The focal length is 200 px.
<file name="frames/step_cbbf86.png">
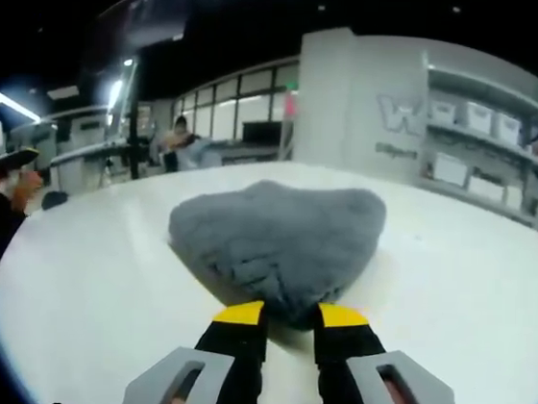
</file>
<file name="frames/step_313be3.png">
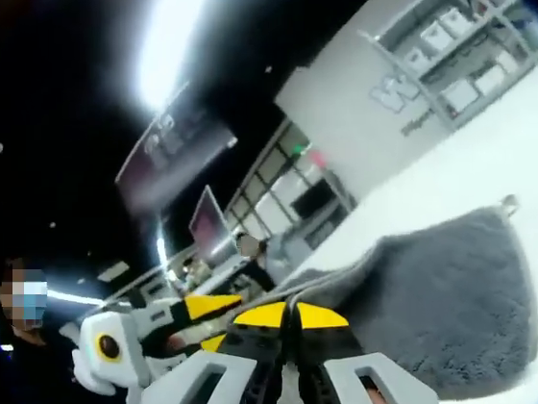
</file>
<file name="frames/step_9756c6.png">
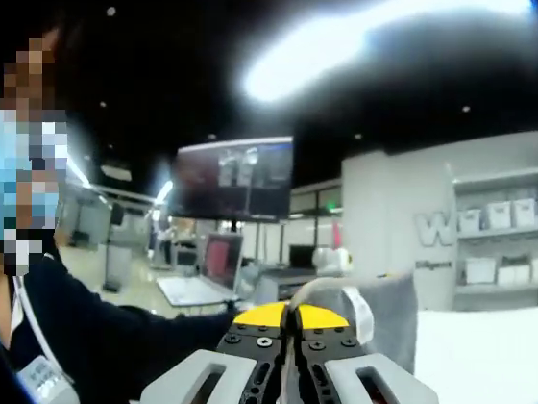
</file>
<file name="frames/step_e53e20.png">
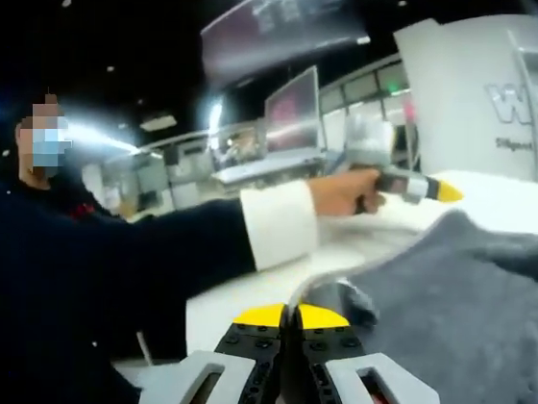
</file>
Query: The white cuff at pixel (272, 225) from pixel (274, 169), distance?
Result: Approximately 237 millimeters.
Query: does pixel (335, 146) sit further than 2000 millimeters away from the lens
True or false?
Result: True
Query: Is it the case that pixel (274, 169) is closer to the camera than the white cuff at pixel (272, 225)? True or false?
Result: False
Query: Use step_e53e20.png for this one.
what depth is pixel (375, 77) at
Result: Maybe 2899 millimeters.
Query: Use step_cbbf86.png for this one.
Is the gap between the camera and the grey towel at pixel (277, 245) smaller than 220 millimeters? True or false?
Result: True
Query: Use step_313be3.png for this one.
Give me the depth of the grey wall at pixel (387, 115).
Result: It's about 2127 millimeters away.
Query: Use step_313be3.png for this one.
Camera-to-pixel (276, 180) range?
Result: Pixel (276, 180) sits about 4612 millimeters away.
